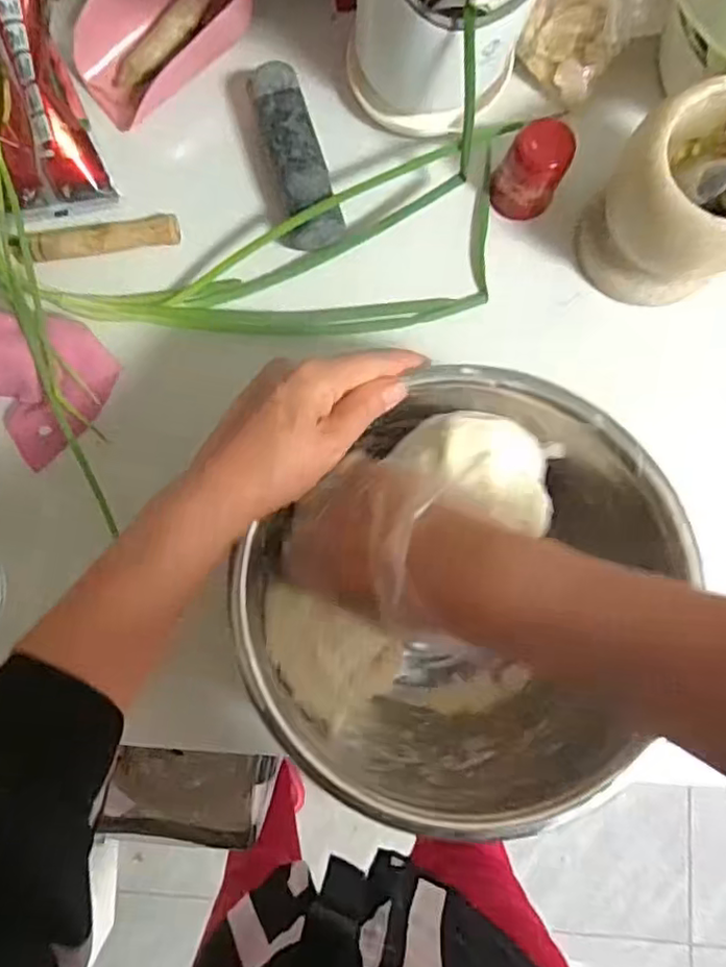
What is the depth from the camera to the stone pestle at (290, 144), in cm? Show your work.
Edge pixels: (274, 60), (316, 249)
True size parallel to the image plane ~ 14.1 cm
Size in pixels = sqrt((316 - 274)**2 + (249 - 60)**2) = 194 px
Focal length ~ 630 px
Depth = focal length * true size / size in pixels = 630 * 14.1 / 194 = 45.8 cm
